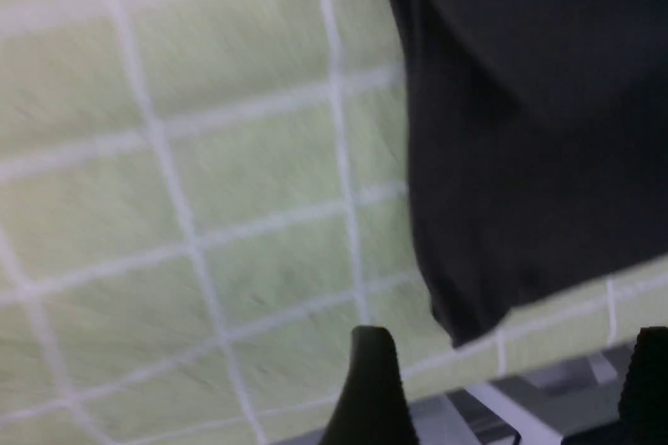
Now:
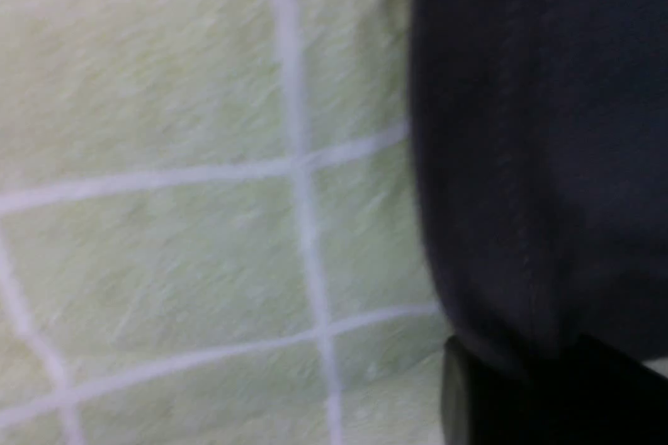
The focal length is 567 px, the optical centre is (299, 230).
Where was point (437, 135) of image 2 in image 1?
[426, 219]
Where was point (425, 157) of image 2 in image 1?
[422, 230]
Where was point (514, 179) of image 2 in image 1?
[464, 234]
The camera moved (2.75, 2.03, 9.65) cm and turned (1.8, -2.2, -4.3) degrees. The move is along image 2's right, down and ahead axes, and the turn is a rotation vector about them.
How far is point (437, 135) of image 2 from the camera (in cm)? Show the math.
Same point in image 1: (426, 219)
Lens distortion: small
Corrected for the turn = (426, 219) rotated by (-1.8, 2.2, 4.3) degrees = (449, 247)
Disparity in y = 247 - 135 = 112 px
Pixels from centre = 247 - 230 = 17 px
Depth = (focal length * move down - pixels from centre * move ahead) / disparity = (567 * 2.03 - 17 * 9.65) / 112 = (1151.01 - 164.05) / 112 = 986.96 / 112 = 8.8 cm
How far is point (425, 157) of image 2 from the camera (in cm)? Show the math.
Same point in image 1: (422, 230)
Lens distortion: small
Corrected for the turn = (422, 230) rotated by (-1.8, 2.2, 4.3) degrees = (444, 258)
Disparity in y = 258 - 157 = 101 px
Pixels from centre = 258 - 230 = 28 px
Depth = (focal length * move down - pixels from centre * move ahead) / disparity = (567 * 2.03 - 28 * 9.65) / 101 = (1151.01 - 270.2) / 101 = 880.81 / 101 = 8.7 cm
